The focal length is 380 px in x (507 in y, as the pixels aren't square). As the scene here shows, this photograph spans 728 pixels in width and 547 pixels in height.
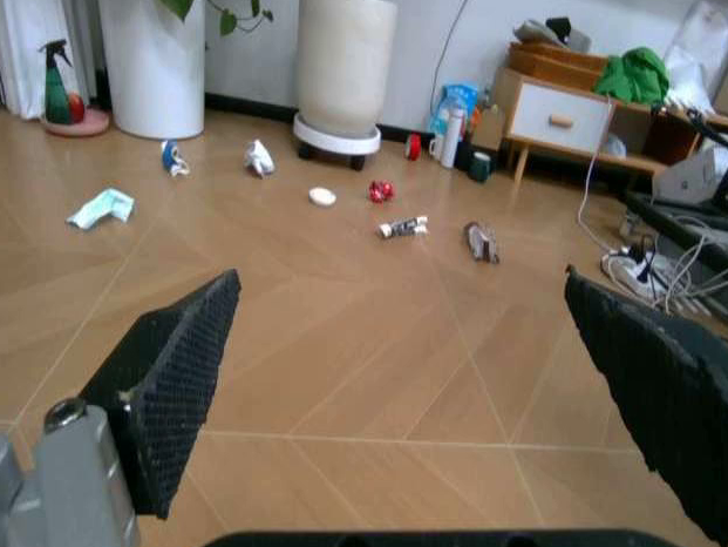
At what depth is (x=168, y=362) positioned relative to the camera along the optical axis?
0.233 feet

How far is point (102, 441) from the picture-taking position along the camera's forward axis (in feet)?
0.188

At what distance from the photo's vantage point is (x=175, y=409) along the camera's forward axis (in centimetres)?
7.3

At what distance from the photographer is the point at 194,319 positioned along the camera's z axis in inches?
3.22

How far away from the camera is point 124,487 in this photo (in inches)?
2.53

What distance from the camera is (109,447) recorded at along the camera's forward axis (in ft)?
0.192

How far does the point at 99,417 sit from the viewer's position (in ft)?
0.189
